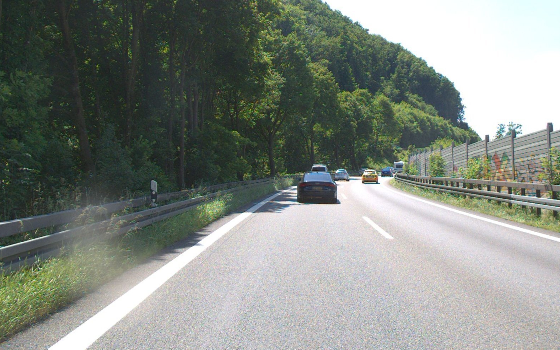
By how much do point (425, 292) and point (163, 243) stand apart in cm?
587

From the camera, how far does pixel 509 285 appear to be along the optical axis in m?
7.55

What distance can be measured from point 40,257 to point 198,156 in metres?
24.3

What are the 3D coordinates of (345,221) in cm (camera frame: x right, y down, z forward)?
(190, 130, 1666)

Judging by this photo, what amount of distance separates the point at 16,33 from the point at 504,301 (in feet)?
52.5

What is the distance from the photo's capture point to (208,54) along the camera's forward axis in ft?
111

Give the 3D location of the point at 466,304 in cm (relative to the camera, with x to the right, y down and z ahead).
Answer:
(212, 140, 644)

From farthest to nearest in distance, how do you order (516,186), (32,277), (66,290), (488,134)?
(488,134) → (516,186) → (66,290) → (32,277)

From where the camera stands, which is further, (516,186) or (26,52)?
(516,186)

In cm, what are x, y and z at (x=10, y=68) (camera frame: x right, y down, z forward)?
(-775, -293, 1688)

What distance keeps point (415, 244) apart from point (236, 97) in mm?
39991

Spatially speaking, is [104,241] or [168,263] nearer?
[104,241]

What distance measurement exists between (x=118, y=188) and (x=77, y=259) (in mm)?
9092

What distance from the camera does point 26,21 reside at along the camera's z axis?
17938mm

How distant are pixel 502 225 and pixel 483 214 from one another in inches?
156

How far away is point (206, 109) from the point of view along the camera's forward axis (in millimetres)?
43493

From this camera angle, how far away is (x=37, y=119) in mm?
19276

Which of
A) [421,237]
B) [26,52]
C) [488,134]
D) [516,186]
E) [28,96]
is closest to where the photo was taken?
[421,237]

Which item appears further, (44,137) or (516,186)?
(516,186)

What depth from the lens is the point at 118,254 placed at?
28.7 feet

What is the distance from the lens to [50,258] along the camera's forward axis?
6935 mm

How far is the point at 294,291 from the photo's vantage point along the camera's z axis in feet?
23.9

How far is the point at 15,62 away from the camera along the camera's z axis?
683 inches
